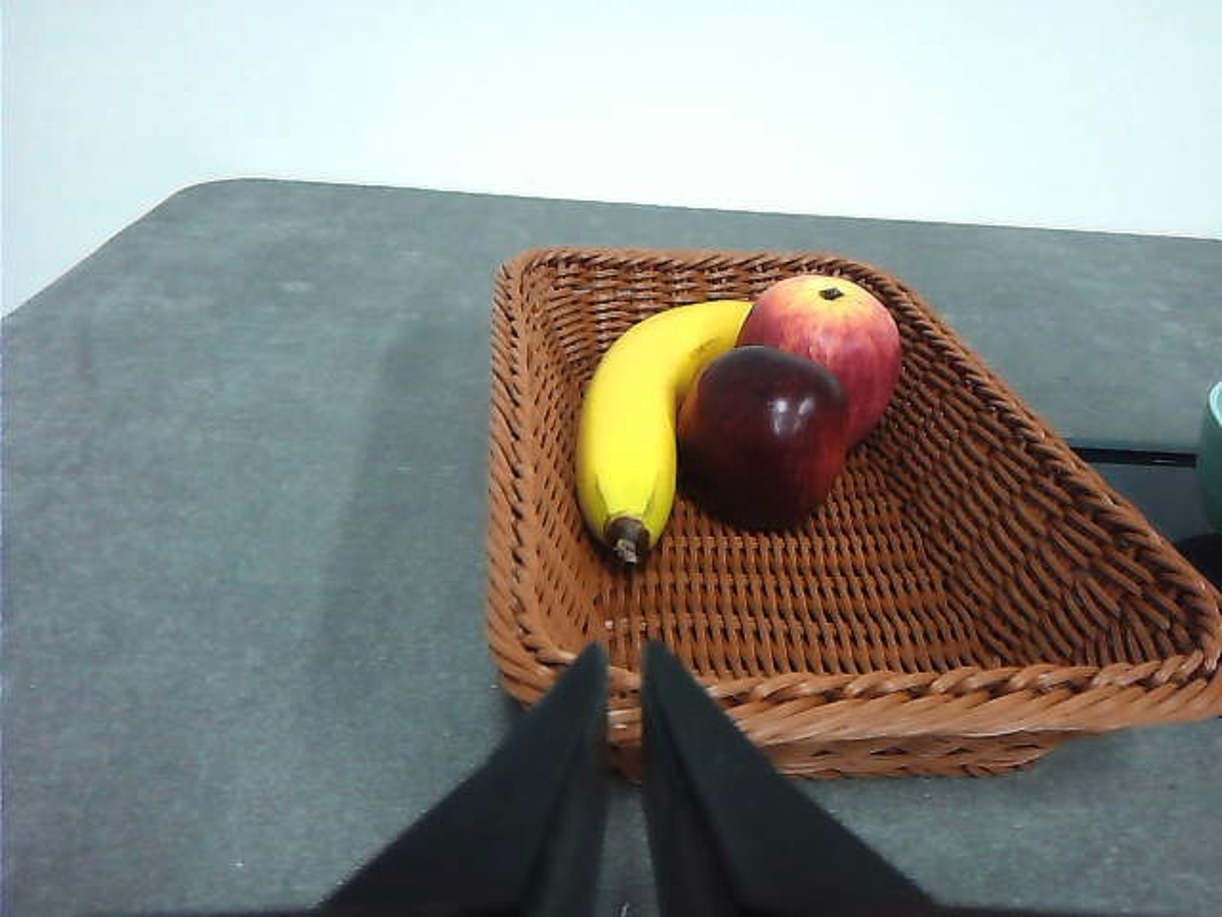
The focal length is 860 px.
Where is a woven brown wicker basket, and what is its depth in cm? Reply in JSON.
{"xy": [978, 610], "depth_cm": 29.8}
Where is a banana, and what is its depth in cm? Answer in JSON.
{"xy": [646, 371], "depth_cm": 34.8}
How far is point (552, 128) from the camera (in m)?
0.687
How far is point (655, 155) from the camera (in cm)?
70.4
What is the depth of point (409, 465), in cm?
37.4
